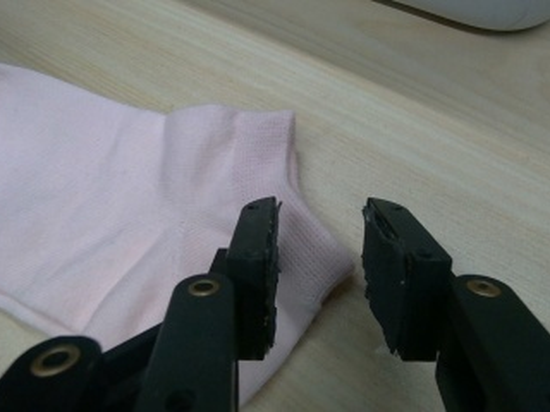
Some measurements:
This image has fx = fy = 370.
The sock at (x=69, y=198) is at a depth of 13.7 cm.
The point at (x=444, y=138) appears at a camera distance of 13.3 cm.
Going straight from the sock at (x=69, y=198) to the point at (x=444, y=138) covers 13.7 cm.
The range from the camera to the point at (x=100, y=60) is 17.4 cm.
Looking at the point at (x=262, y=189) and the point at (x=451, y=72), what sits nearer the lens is the point at (x=262, y=189).
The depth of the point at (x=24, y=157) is 14.7 cm.
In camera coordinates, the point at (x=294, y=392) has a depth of 10.5 cm.
